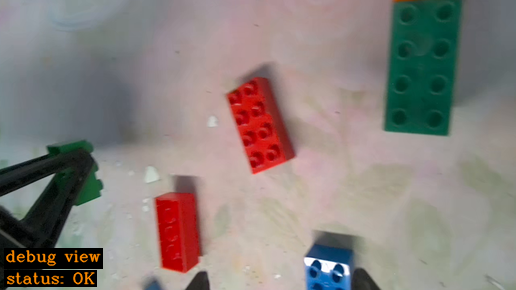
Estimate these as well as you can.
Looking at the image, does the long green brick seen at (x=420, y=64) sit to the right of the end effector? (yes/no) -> Yes.
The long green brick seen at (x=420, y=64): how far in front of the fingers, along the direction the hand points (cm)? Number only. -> 7.3
